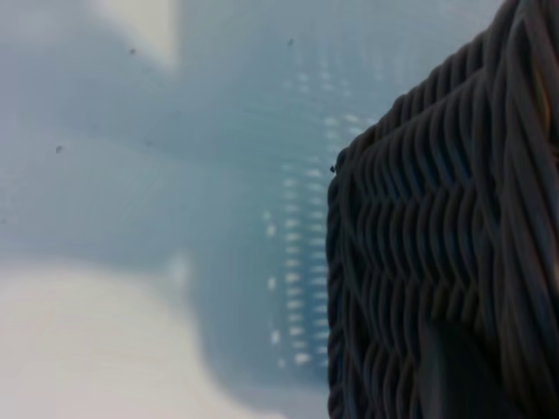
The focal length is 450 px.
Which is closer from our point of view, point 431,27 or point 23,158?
point 23,158

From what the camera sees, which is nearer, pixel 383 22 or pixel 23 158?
pixel 23 158

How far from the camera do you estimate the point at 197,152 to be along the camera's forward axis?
0.639 ft

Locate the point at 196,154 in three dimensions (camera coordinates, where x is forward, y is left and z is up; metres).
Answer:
(0.195, 0.038, 0.019)

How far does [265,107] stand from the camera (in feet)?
0.68

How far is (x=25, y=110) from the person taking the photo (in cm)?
17.0

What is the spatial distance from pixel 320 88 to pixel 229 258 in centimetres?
9.2

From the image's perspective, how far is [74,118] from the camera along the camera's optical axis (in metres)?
0.18

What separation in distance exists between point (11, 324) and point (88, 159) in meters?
0.07

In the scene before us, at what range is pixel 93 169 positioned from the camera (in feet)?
0.59

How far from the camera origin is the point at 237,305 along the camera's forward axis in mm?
201

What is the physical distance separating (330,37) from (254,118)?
57 millimetres

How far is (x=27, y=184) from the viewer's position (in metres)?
0.17

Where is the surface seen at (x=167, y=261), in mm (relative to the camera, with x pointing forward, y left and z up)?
(190, 49, -27)

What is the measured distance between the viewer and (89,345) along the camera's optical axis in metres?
0.18

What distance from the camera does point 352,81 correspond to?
0.737 ft

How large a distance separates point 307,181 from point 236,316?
7.0cm

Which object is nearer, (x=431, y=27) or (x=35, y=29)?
(x=35, y=29)

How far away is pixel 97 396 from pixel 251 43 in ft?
0.53

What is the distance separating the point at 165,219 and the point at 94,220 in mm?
27

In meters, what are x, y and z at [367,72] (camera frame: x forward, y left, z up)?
(0.228, -0.041, 0.063)
